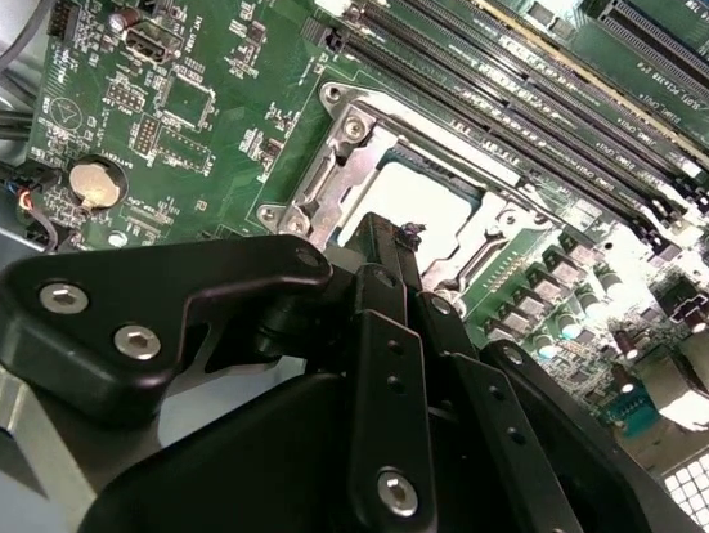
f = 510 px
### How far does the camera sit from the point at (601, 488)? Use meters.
I'd say 0.092 meters.

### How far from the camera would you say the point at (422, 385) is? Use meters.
Looks like 0.086 meters.

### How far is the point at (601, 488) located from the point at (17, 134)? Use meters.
About 0.237 meters apart.

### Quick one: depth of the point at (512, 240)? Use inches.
Approximately 8.3 inches.

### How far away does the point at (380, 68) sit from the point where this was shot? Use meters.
Around 0.171 meters.

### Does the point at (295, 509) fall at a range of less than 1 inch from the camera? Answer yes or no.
no

